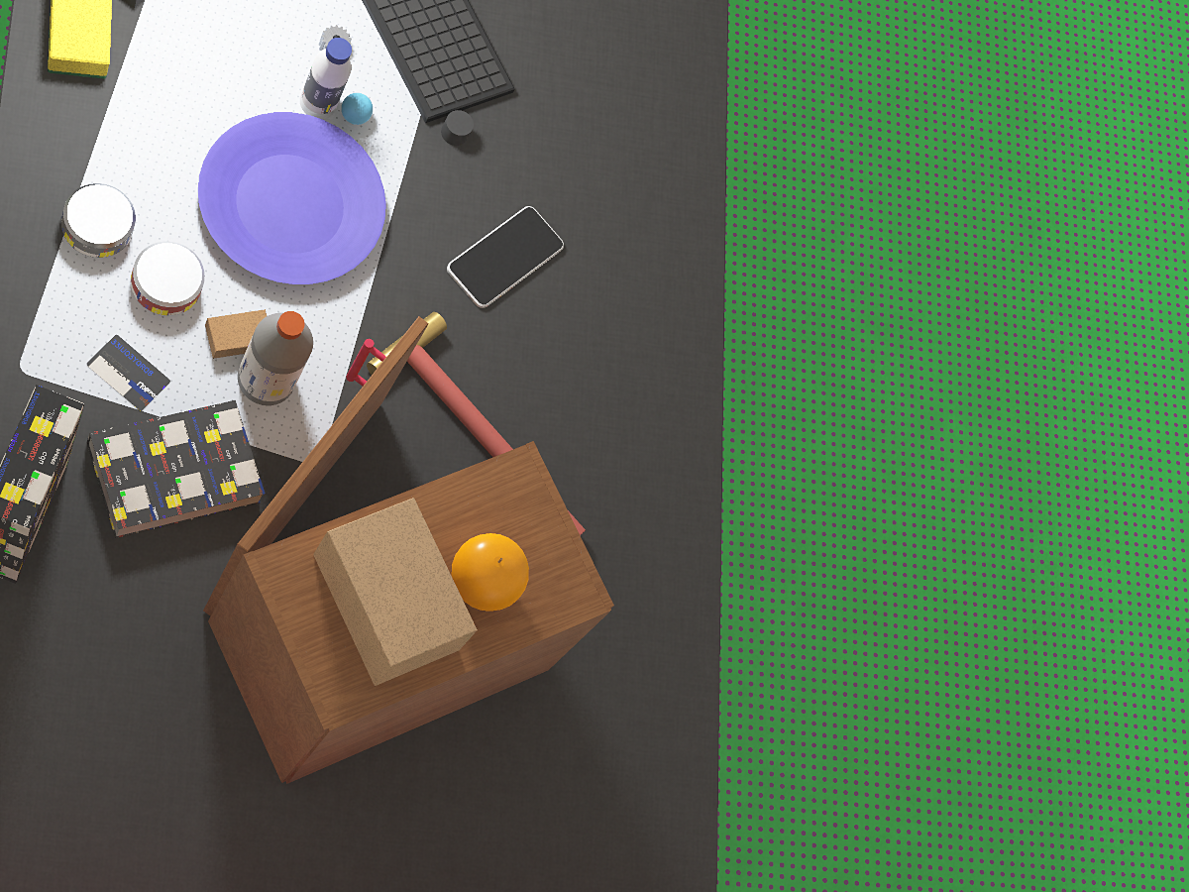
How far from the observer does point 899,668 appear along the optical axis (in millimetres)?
3830

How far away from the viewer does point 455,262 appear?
3.087 meters

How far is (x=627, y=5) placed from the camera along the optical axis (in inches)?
129.82

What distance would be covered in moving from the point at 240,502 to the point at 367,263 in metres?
0.362

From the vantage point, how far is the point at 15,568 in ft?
9.026

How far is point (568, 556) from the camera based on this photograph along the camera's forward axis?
2.722 m

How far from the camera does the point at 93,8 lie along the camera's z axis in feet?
9.931

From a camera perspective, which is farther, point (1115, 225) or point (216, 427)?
point (1115, 225)

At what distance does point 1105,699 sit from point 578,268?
50.94 inches

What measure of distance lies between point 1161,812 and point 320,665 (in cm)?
176.8

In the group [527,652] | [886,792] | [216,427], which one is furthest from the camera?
[886,792]

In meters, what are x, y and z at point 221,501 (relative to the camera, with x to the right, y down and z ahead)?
(-0.432, 0.065, 2.867)

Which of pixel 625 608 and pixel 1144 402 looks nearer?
pixel 625 608

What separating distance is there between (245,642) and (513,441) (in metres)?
0.471

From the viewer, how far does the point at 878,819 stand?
3.736 m

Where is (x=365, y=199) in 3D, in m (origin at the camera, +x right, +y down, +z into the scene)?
(-0.285, -0.306, 3.074)

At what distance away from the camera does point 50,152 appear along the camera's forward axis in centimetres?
299.0

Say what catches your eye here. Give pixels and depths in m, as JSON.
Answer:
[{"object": "ball", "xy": [357, 108], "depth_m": 3.087}, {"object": "bottle", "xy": [327, 79], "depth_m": 3.016}]
